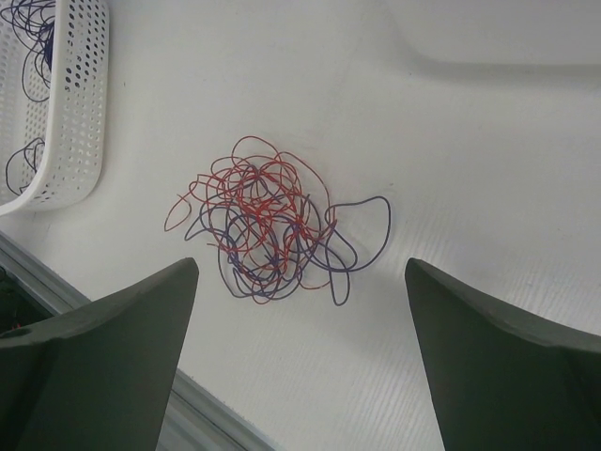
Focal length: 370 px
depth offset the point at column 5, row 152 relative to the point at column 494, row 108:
25 centimetres
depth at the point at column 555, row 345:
7 centimetres
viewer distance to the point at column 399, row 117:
32 centimetres
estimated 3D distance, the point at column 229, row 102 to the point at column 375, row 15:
17 centimetres
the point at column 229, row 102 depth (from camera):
40 centimetres
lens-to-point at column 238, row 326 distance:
36 centimetres
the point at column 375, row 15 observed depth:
35 centimetres
